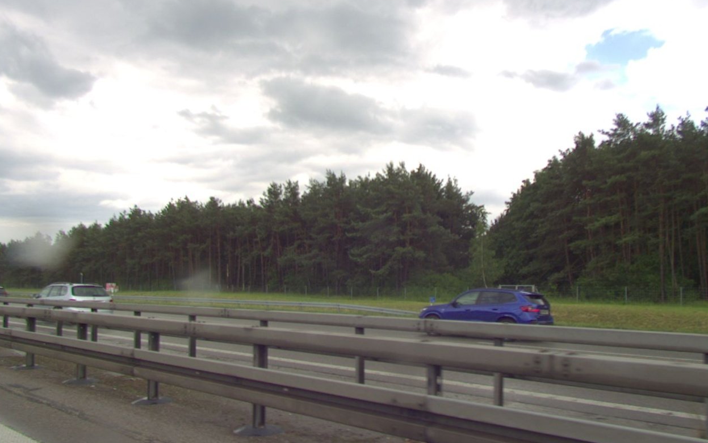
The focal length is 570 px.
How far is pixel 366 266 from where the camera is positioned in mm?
59288

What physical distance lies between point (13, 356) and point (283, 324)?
642cm

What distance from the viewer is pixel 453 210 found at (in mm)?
63296

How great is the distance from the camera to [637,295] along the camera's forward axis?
42.4 metres

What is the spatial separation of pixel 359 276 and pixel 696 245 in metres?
30.8

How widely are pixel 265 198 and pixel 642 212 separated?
46846mm

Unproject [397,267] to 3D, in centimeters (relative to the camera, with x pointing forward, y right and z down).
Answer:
(5567, 434, 440)

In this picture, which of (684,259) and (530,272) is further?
(530,272)

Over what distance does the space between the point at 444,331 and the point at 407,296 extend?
48.2m

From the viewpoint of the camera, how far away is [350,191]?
214 feet

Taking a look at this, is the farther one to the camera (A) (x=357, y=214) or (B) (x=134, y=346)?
(A) (x=357, y=214)

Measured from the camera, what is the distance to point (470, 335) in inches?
245

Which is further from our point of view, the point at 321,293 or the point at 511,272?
the point at 321,293

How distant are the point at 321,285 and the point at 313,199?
1531 cm

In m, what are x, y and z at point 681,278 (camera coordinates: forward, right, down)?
(43.44, 25.11, 4.26)

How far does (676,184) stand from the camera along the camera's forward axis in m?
41.1

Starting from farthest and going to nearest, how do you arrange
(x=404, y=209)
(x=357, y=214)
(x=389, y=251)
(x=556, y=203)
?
1. (x=357, y=214)
2. (x=404, y=209)
3. (x=389, y=251)
4. (x=556, y=203)

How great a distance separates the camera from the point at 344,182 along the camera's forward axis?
6764 centimetres

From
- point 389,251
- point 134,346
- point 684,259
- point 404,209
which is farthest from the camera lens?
point 404,209

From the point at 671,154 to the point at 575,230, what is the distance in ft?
52.0

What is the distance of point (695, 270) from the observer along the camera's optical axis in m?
48.2

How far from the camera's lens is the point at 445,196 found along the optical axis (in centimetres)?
7110

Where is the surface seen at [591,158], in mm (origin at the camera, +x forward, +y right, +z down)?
(50544, 20940, -5360)
